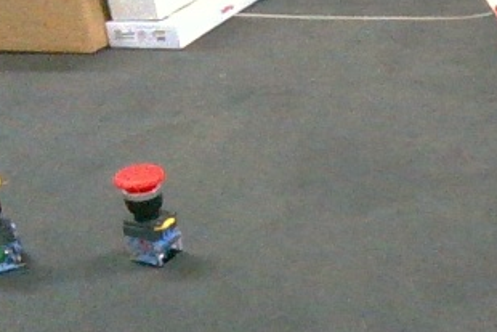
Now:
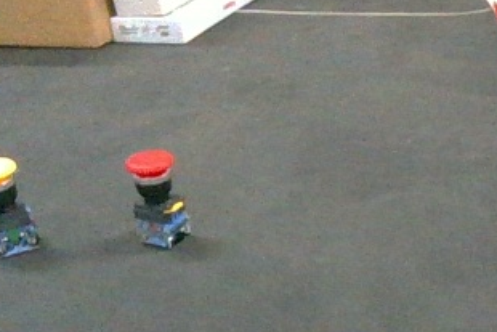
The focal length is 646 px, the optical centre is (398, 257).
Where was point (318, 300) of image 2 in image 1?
[314, 323]
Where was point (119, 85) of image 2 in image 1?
[113, 92]
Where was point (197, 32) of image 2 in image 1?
[194, 37]
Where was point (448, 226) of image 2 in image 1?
[450, 242]
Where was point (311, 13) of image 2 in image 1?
[311, 17]
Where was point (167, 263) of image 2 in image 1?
[157, 283]
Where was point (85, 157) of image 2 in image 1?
[76, 168]
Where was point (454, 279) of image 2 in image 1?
[457, 300]
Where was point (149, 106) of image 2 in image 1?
[144, 114]
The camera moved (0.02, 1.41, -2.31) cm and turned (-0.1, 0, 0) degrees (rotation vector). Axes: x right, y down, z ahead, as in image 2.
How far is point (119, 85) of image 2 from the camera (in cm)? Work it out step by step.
Match in image 1: (113, 92)
Lens distortion: small
Without the rotation = (113, 92) rotated by (0.1, 0, 0) degrees = (113, 91)
Disparity in x = 113 - 119 = -6 px, too small to triangulate
Estimated depth ≈ 98.4 cm
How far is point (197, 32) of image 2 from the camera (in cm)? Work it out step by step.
Match in image 1: (194, 37)
Lens distortion: small
Without the rotation = (194, 37) rotated by (0.1, 0, 0) degrees = (194, 36)
Disparity in y = 36 - 32 = 4 px, too small to triangulate
Estimated depth ≈ 127.0 cm
